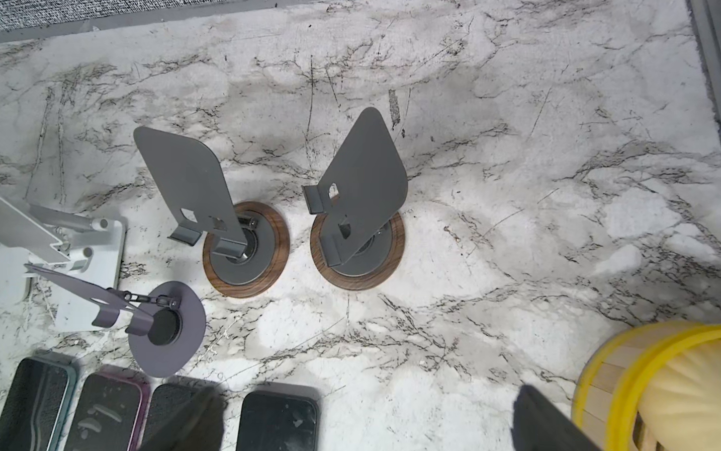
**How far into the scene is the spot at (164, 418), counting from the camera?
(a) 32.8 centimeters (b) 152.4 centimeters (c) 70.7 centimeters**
(a) 32.8 centimeters

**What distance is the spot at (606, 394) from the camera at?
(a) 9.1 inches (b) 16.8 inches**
(a) 9.1 inches

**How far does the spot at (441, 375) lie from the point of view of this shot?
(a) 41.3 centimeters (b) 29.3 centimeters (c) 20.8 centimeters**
(b) 29.3 centimeters

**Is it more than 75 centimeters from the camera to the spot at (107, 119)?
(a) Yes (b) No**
(b) No

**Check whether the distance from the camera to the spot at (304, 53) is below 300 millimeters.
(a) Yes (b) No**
(b) No

